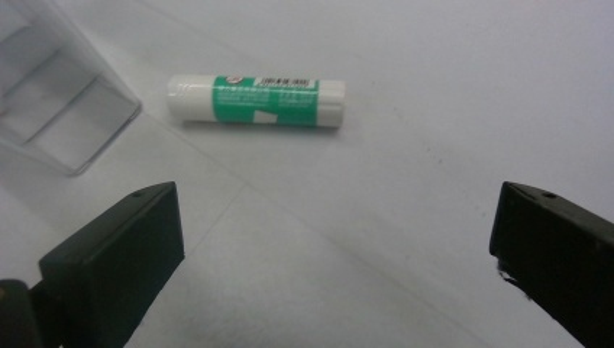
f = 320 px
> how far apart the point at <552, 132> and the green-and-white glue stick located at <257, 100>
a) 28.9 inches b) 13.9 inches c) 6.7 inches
c)
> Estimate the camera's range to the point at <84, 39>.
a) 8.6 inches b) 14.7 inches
a)
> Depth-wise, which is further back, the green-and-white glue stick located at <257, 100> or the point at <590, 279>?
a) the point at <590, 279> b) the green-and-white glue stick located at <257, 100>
b)
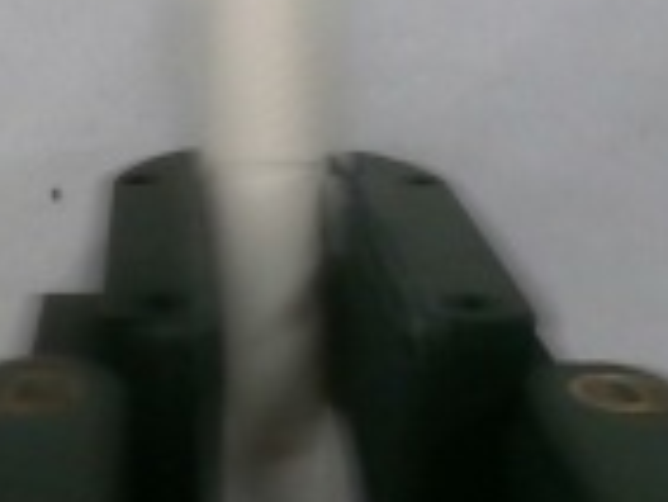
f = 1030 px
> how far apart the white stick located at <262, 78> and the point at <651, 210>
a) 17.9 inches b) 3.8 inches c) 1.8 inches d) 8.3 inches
c)
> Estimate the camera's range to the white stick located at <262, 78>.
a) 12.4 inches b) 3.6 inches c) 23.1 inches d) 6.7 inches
b)
